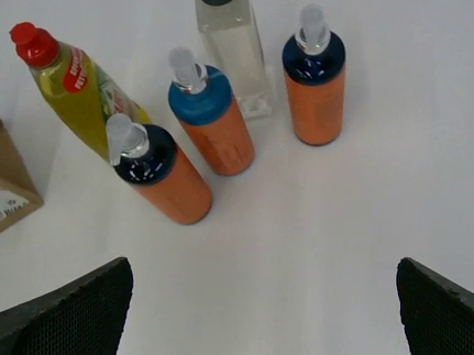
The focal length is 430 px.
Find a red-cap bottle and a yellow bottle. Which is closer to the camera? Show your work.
Red-cap bottle: pixel (36, 46), depth ≈ 32.9 cm
Yellow bottle: pixel (76, 87), depth ≈ 36.3 cm
Comparison: 32.9 < 36.3
Closer to the camera: red-cap bottle
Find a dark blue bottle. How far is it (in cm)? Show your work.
Position in the image: (315, 52)
Edge pixels: (286, 75), (344, 75)
Span in pixels = 344 - 286 = 58 px
Physical span ≈ 5.0 cm
Distance = focal length * physical span / span in pixels = 430 * 5.0 / 58 = 37.1 cm
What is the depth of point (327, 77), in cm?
36.4
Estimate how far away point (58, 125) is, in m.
0.538
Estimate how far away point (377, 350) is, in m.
0.415
